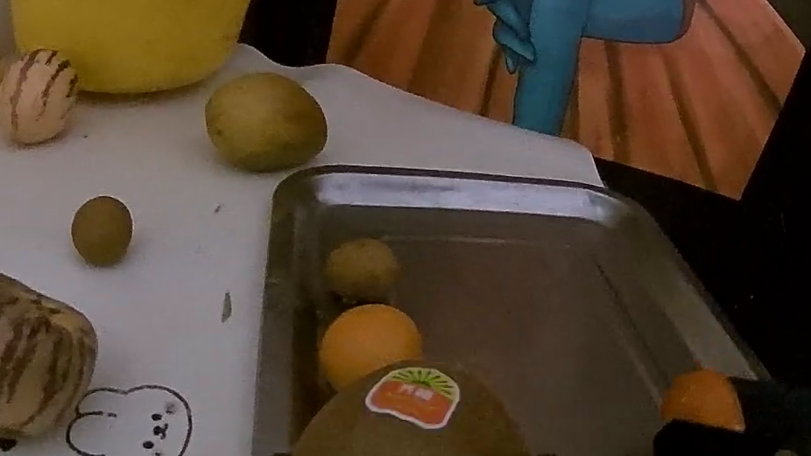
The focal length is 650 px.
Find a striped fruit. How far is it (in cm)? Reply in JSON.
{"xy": [10, 366], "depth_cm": 14.7}
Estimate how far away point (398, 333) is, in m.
0.21
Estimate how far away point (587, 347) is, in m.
0.28
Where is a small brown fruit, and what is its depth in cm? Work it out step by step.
Position in the image: (362, 270)
Endpoints: (324, 271), (399, 271)
Apparent span = 399 - 324 = 75 px
Real span: about 3.1 cm
Depth = focal length * real span / apparent span = 650 * 3.1 / 75 = 26.9 cm
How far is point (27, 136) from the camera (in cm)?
31.0
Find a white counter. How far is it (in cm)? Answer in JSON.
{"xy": [198, 195], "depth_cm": 31.7}
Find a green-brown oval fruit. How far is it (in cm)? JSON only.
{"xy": [265, 121], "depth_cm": 32.8}
